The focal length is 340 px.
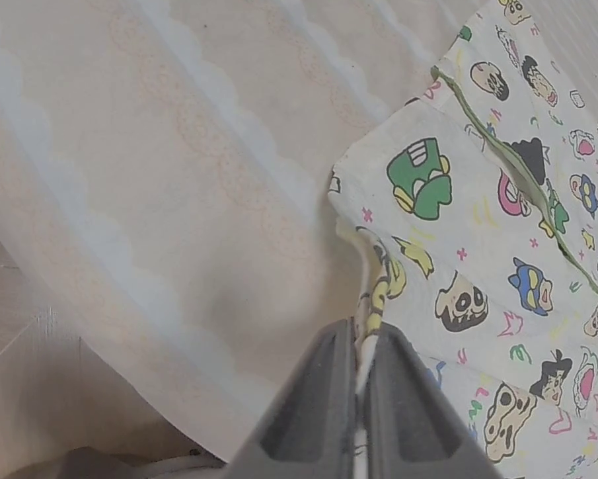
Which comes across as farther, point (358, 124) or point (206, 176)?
point (358, 124)

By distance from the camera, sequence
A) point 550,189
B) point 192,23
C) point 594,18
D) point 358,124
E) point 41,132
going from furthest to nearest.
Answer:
point 594,18
point 550,189
point 358,124
point 192,23
point 41,132

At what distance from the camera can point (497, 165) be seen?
0.217 m

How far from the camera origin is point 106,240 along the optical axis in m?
0.132

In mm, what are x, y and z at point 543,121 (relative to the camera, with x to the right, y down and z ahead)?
(232, -103, 260)

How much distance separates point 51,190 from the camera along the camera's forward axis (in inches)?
4.98

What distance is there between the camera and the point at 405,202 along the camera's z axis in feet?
0.586

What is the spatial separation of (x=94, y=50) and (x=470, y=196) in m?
0.219

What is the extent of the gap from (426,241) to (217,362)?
0.386 feet

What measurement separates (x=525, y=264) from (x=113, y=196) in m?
0.241

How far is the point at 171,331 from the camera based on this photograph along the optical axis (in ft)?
0.455

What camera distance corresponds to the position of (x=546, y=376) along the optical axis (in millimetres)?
198

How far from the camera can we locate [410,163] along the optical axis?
17.9cm

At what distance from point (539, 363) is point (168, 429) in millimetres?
219

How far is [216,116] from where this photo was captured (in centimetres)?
14.8

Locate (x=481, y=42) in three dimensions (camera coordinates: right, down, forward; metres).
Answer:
(0.160, -0.170, 0.241)

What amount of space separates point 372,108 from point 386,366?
15.4 centimetres

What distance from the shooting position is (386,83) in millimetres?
194

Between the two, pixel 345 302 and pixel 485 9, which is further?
pixel 485 9

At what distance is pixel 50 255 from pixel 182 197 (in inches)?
2.43

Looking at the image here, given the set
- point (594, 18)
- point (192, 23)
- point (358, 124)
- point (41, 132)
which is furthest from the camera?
point (594, 18)

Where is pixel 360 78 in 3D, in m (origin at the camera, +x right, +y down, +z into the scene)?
(0.035, -0.095, 0.186)
